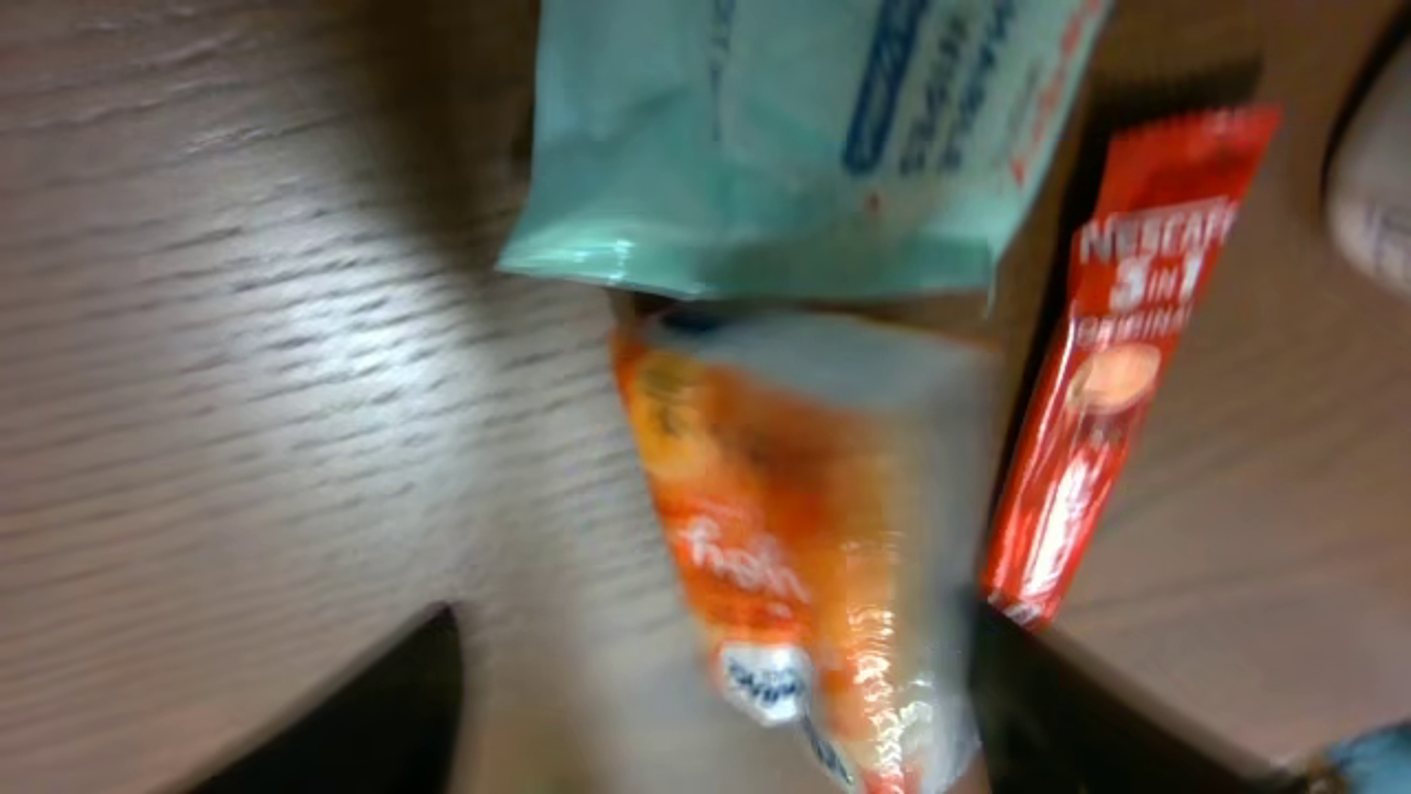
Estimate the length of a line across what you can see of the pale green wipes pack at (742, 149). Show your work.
Actual size ≈ 7.2 cm
Edge pixels: (534, 149), (1052, 149)
Size in the image = 1052 - 534 = 518 px
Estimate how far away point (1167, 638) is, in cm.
25.5
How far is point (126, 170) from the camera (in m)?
0.09
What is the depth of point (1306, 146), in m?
0.13
